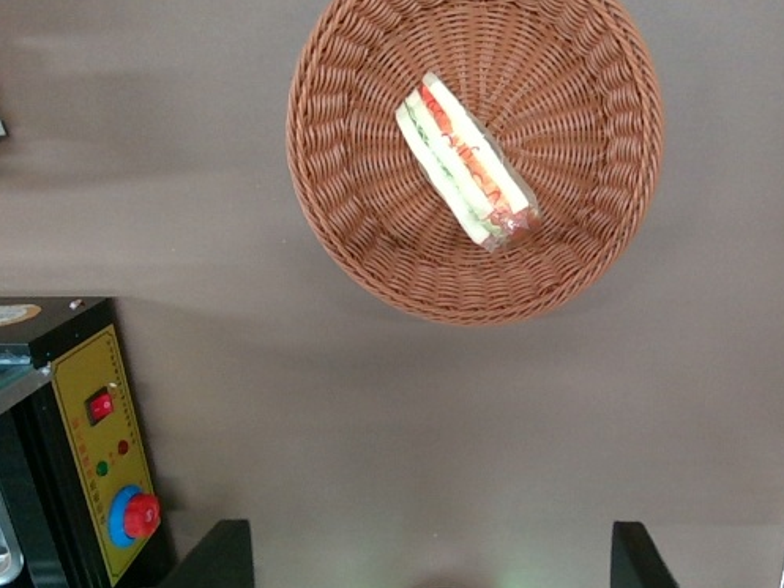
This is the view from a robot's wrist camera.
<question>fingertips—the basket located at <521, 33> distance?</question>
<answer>The basket located at <521, 33> is 0.432 m away.</answer>
